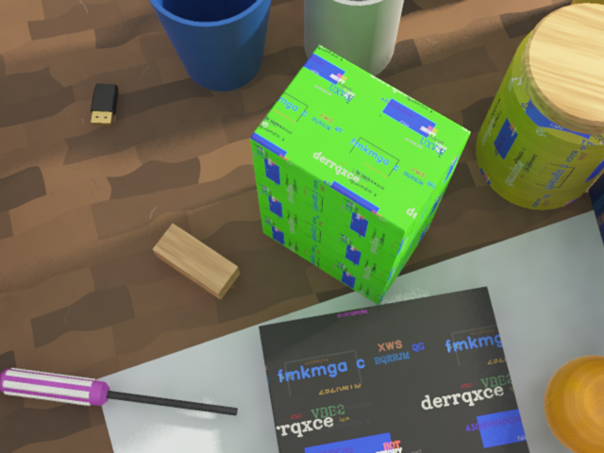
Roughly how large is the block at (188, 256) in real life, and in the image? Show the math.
Real size ~ 5.7 cm
Endpoints: (161, 238), (231, 284)
Size in the image = sqrt((231 - 161)**2 + (284 - 238)**2) = 84 px
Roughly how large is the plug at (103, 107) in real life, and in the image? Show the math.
Real size ~ 3.1 cm
Endpoints: (101, 124), (107, 84)
Size in the image = sqrt((107 - 101)**2 + (124 - 84)**2) = 40 px
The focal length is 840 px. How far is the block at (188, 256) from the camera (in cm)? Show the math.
Depth = focal length * real size / size in the image = 840 * 5.7 / 84 = 57.0 cm
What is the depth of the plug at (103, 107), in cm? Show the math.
Depth = focal length * real size / size in the image = 840 * 3.1 / 40 = 65.1 cm
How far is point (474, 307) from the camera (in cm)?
54.1
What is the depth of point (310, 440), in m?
0.515
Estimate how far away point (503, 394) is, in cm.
52.3
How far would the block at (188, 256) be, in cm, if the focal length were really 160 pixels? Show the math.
Depth = focal length * real size / size in the image = 160 * 5.7 / 84 = 10.9 cm
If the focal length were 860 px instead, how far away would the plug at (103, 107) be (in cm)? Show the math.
Depth = focal length * real size / size in the image = 860 * 3.1 / 40 = 66.7 cm
